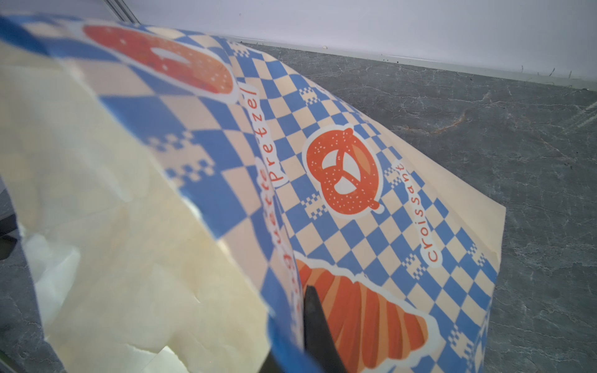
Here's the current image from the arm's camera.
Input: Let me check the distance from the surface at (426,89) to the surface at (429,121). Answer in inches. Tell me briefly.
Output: Looks like 2.8 inches.
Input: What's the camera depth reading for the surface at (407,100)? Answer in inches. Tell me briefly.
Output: Close to 16.2 inches.
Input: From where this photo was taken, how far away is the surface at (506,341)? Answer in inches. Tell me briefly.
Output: Close to 10.3 inches.
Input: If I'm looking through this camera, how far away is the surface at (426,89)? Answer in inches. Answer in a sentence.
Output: It's about 16.3 inches away.
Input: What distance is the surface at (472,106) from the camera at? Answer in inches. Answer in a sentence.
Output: It's roughly 15.3 inches from the lens.
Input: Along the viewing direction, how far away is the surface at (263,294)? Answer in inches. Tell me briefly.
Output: Looks like 2.8 inches.
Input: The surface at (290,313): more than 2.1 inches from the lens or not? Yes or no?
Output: Yes
